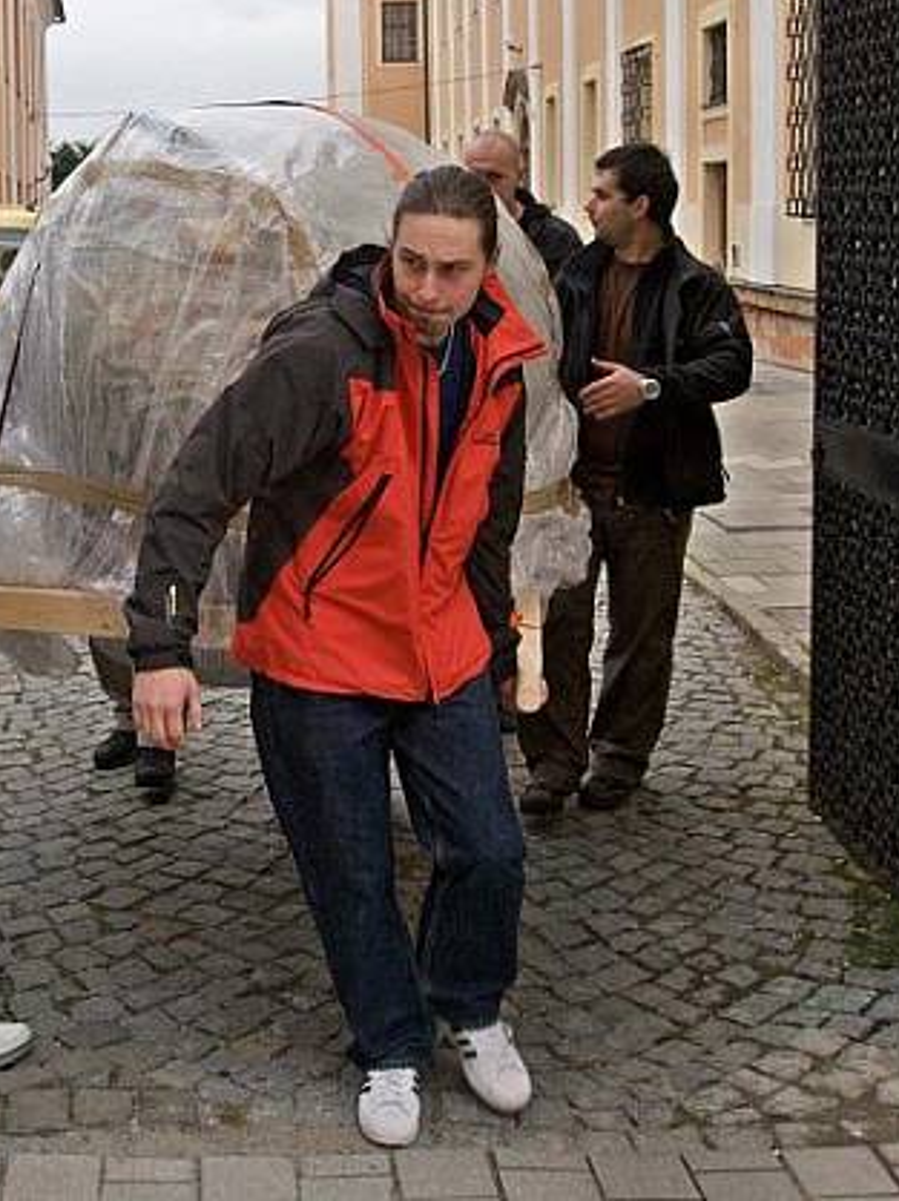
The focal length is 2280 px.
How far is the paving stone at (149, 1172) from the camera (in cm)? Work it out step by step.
Edges: (104, 1174), (195, 1172)
Real size ≈ 17.2 cm
Size in the image = √((195 − 104)² + (1174 − 1172)²) = 91 px
Depth = focal length × real size / size in the image = 2280 × 17.2 / 91 = 430.9 cm
